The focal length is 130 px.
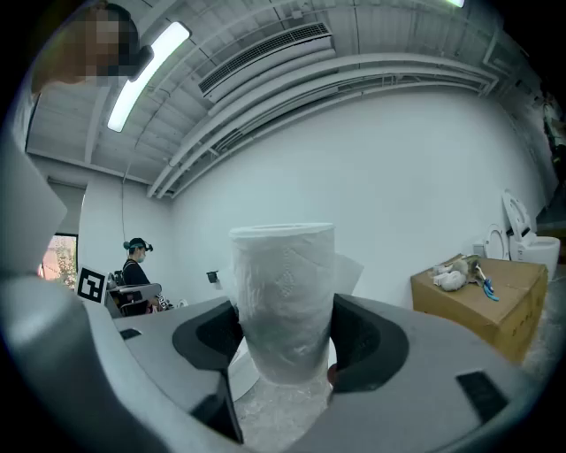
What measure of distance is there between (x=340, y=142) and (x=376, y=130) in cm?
41.8

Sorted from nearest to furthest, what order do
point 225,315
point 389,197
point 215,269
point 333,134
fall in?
point 225,315
point 389,197
point 333,134
point 215,269

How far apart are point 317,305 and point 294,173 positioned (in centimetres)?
136.8

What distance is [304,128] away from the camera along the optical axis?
130.1 cm

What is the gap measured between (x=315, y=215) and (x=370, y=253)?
1.962ft

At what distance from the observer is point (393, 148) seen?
96.6 cm

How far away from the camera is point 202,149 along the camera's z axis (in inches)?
54.27

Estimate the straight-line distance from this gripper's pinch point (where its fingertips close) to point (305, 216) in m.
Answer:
1.167

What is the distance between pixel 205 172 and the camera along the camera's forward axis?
183.2 cm

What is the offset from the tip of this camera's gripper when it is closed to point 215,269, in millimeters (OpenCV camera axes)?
(-918, 524, 1526)

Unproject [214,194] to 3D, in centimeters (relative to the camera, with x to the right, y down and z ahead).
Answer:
(-97.2, -45.0, 170.9)

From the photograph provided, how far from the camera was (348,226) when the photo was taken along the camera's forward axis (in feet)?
3.610

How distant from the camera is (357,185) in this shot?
108.7 centimetres

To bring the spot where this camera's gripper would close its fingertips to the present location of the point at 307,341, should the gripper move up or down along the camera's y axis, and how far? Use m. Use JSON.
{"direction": "down", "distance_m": 0.031}

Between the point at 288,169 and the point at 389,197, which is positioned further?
the point at 288,169

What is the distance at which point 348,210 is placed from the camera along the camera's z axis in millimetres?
1108

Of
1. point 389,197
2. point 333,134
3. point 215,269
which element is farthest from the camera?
point 215,269

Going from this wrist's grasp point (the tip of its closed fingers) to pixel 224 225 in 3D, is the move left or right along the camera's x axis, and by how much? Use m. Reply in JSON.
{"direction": "left", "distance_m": 0.753}

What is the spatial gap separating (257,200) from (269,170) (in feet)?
1.187

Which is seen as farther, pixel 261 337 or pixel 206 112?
pixel 206 112

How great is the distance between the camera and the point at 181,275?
1.952m

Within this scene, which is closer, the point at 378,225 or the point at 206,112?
the point at 378,225

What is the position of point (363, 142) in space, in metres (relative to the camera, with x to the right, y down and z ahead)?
(0.776, -0.835, 1.076)

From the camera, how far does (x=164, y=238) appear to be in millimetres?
1906

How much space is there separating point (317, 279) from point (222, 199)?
1.817 meters

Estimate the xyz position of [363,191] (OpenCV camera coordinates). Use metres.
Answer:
(0.699, -0.311, 1.067)

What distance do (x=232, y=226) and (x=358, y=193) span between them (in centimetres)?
140.8
